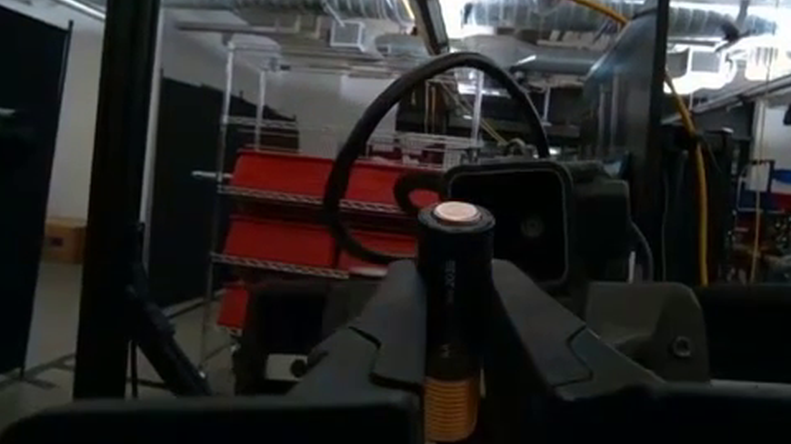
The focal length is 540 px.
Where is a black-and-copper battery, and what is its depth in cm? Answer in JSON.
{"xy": [456, 235], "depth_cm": 9.3}
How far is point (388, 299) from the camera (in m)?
0.086
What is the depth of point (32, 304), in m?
2.584
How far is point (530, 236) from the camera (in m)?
0.197
